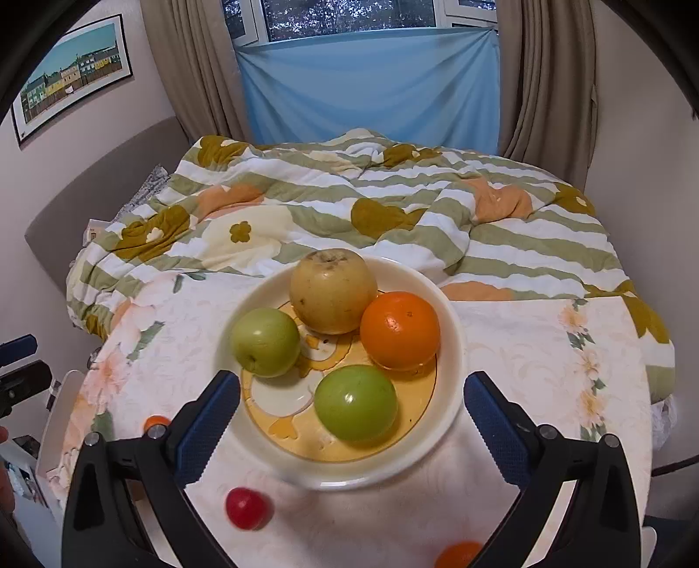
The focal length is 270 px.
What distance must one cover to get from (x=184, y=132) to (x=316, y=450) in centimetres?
175.2

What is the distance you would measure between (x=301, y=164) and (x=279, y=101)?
0.762 m

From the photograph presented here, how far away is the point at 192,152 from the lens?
853 mm

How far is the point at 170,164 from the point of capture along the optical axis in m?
1.105

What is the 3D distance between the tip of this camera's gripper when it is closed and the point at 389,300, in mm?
74

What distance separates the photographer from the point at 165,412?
0.654ft

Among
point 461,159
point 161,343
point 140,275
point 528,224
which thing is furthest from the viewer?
point 461,159

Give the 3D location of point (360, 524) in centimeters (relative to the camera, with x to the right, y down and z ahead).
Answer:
(0.7, 15.2, 13.4)

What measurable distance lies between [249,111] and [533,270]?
1.531 metres

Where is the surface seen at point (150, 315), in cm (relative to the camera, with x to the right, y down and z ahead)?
(-26.7, 2.2, 28.7)

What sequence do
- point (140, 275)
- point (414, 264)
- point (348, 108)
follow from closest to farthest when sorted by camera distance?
point (414, 264) → point (140, 275) → point (348, 108)

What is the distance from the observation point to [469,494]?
135 mm

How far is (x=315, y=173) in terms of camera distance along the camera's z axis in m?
0.781

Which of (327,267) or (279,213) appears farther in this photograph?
(279,213)

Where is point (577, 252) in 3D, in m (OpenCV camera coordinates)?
(0.570, -0.115, 0.487)

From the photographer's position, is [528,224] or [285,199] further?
[285,199]

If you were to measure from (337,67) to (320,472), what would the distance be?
4.856 ft

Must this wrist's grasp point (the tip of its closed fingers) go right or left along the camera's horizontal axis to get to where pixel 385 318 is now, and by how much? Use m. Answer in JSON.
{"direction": "right", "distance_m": 0.023}

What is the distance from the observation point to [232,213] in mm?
697

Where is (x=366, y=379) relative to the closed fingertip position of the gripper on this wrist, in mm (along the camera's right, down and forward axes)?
(8, 11, 22)

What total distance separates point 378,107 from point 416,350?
133.8 cm

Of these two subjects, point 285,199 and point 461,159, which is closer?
point 285,199

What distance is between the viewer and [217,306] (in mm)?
280

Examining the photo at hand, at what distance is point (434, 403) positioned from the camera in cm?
17.3

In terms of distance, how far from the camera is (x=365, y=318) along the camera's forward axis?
0.628 feet

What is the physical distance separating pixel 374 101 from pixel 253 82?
0.688 metres

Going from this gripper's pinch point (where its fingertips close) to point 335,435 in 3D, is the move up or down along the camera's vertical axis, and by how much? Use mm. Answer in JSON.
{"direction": "down", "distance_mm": 46}
